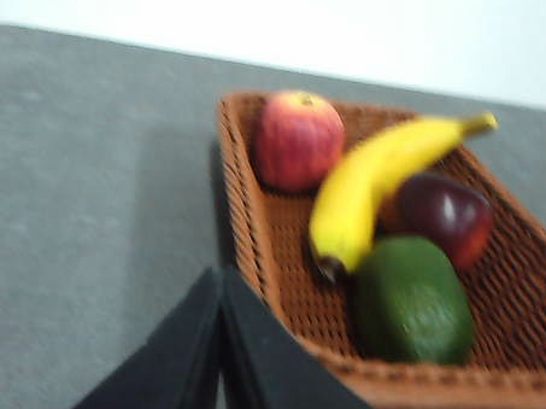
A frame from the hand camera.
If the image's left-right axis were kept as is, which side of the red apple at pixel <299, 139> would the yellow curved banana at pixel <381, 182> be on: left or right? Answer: Right
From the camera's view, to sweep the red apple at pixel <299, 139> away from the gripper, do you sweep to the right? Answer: Yes
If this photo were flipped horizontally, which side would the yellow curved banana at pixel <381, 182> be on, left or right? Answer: Left
